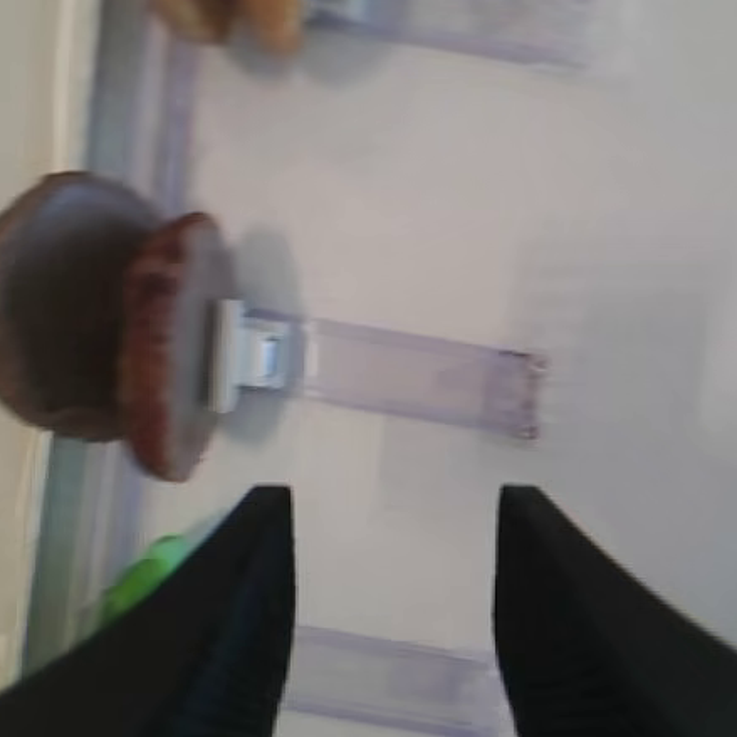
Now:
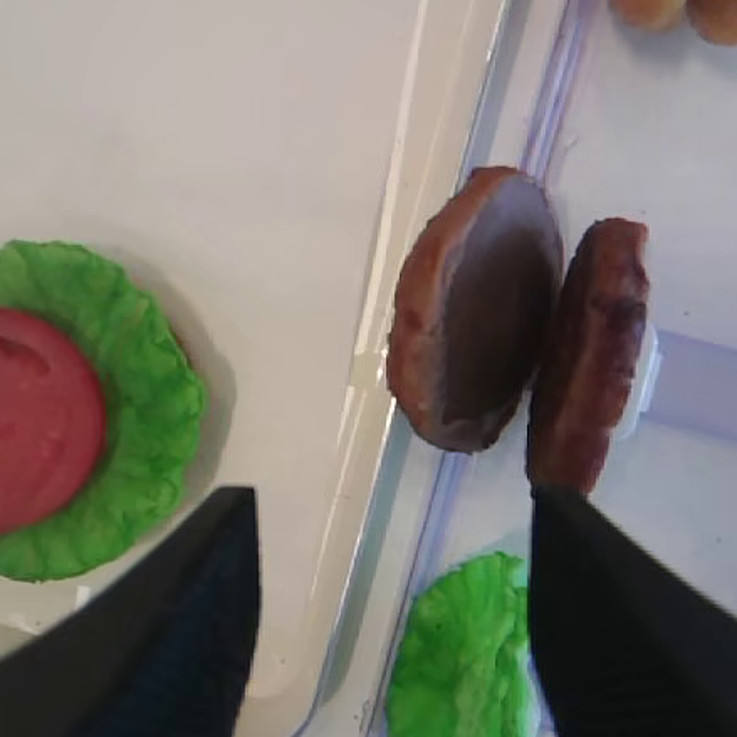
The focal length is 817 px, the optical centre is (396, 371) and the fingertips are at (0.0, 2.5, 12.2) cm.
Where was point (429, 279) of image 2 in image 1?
out of view
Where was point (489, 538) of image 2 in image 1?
[176, 531]
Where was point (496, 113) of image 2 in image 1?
[130, 133]
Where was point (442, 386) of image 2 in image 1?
[30, 375]
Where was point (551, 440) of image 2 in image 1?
[121, 412]
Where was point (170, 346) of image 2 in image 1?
out of view
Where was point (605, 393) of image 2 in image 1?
[146, 361]
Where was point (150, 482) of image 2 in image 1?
out of view
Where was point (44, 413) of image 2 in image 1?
out of view
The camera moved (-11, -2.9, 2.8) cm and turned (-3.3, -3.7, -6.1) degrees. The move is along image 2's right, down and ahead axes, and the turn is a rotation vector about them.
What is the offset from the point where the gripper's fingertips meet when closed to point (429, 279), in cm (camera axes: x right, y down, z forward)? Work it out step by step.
Same point in image 1: out of view, so can't triangulate
Depth ≈ 22.0 cm
Right of the camera = (x - centre x) * depth / focal length = (429 - 396) * 22.0 / 817 = 0.9 cm
Down from the camera = (y - centre y) * depth / focal length = (279 - 371) * 22.0 / 817 = -2.5 cm
From the fingertips = (right, down, depth) - fingertips = (0.9, -2.5, 22.0) - (0.0, 2.5, 12.2) = (0.9, -5.0, 9.8) cm
Between the fingers? no
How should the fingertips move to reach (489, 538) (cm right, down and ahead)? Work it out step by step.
Same point in image 1: (176, 531)
Lens distortion: small
With the camera's turn undone = (176, 531) rotated by (3.3, 3.7, 6.1) degrees = (220, 460)
Parallax in x = 220 - 489 = -269 px
Pixels from centre = 220 - 396 = -176 px
Depth = (focal length * move right - pixels from centre * move ahead) / parallax = (817 * (-11) - (-176) * 2.8) / (-269) = (-8987 - (-492.8)) / (-269) = -8494.2 / (-269) = 31.6 cm
Right of the camera = (x - centre x) * depth / focal length = (489 - 396) * 31.6 / 817 = 3.6 cm
Down from the camera = (y - centre y) * depth / focal length = (538 - 371) * 31.6 / 817 = 6.5 cm
From the fingertips = (right, down, depth) - fingertips = (3.6, 6.5, 31.6) - (0.0, 2.5, 12.2) = (3.6, 4.0, 19.4) cm
Between the fingers? no
